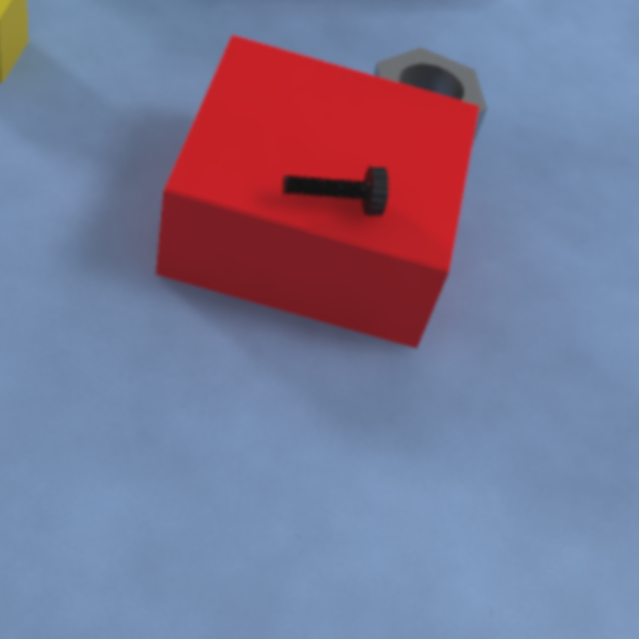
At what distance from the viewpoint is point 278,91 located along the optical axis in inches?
14.03

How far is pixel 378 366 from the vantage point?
1.115 ft

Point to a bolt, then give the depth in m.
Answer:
[346, 189], 0.320 m

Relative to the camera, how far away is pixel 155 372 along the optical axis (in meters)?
0.322

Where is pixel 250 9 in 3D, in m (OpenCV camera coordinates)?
(-0.028, -0.125, 0.448)

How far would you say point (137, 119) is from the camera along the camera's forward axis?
0.393 meters

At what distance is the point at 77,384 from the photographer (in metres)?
0.314

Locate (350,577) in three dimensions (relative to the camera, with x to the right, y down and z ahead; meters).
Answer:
(0.009, 0.071, 0.290)

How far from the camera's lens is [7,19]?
379 millimetres

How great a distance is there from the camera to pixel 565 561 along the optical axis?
0.306m

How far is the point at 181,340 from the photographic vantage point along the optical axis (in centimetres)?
33.2

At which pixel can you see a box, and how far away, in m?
[318,236], 0.319 m
